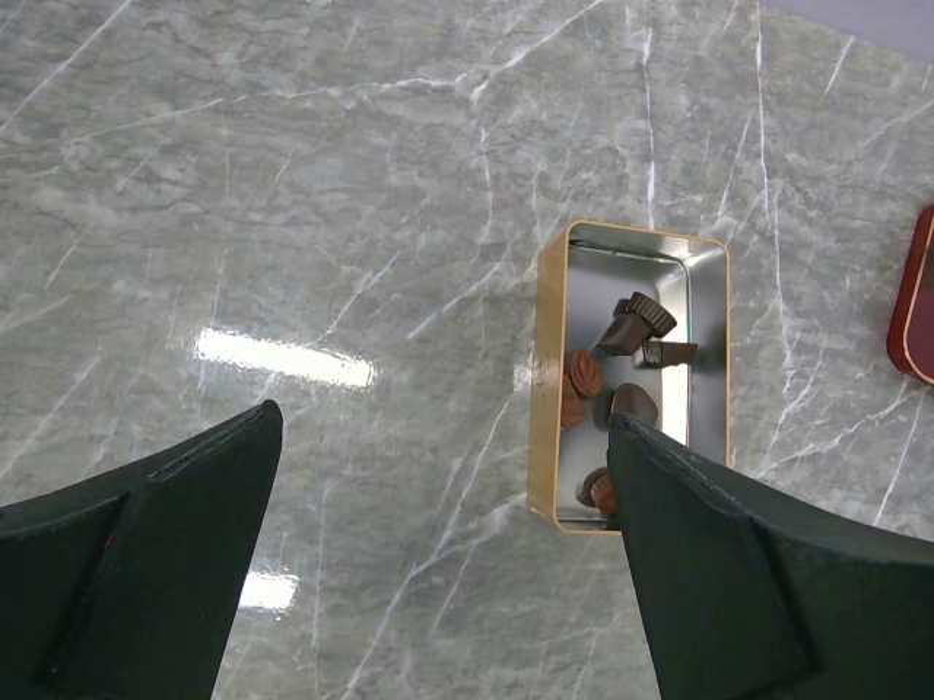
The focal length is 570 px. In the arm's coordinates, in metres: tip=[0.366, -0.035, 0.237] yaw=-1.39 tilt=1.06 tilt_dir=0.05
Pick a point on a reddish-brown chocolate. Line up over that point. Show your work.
Reddish-brown chocolate: at (581, 365)
Going straight down, the gripper lands at: (379, 438)
Gap right in the picture: about 0.129 m
Gap up in the picture: about 0.050 m
Picture right, in the arm's axes = (cos(yaw), sin(yaw)) = (cos(-1.39), sin(-1.39)) = (0.180, -0.984)
Picture up, in the arm's axes = (-sin(yaw), cos(yaw)) = (0.984, 0.180)
Move = gap right * picture right + gap up * picture up = 0.129 * (0.180, -0.984) + 0.050 * (0.984, 0.180) = (0.072, -0.118) m
Goal = tip + move = (0.366, -0.035) + (0.072, -0.118) = (0.438, -0.153) m
Distance to move = sqrt(0.072^2 + (-0.118)^2) = 0.138 m
Lined up before moving (within 0.02 m)? 0.138 >= 0.02, so no
